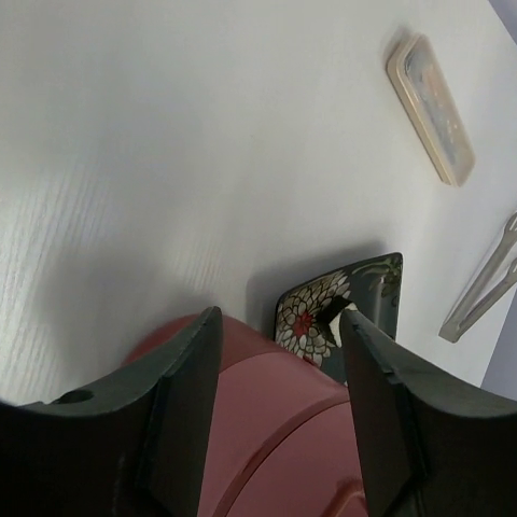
> Which way is the black square flower-patterned plate at (365, 285) from the fingertips, left or right, and how far?
[1] right: 8.7 centimeters [2] left: 8.7 centimeters
[1]
> Need the left-right offset of the pale translucent oblong case at (415, 74) wrt the fingertips.
[1] right: 12.8 centimeters [2] left: 12.8 centimeters
[1]
